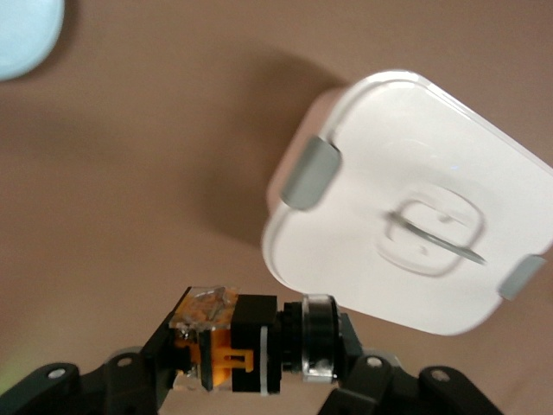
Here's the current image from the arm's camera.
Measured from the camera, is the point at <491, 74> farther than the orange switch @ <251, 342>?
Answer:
yes
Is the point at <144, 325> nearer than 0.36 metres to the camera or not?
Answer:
no
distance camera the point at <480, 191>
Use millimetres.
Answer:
Maybe 344 millimetres.
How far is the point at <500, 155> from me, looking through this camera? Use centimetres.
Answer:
32.9 centimetres.
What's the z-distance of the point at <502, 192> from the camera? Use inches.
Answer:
13.8 inches or so.
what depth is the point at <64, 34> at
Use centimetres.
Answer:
Somewhere near 34.5 centimetres.
